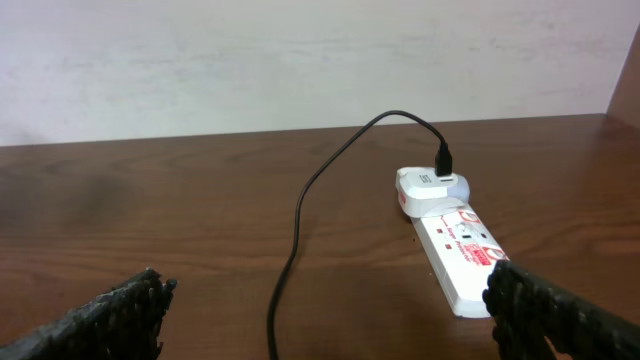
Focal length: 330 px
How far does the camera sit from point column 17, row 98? ~57 cm
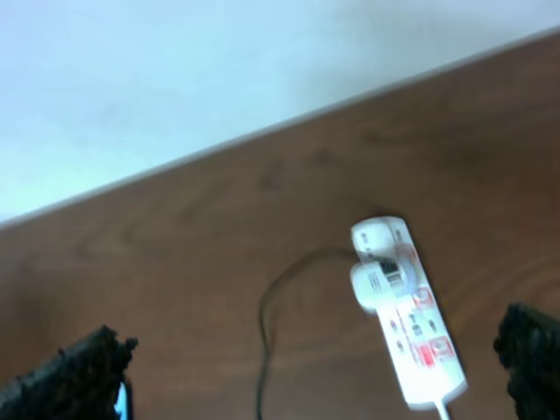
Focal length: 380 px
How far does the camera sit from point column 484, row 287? ~43 cm
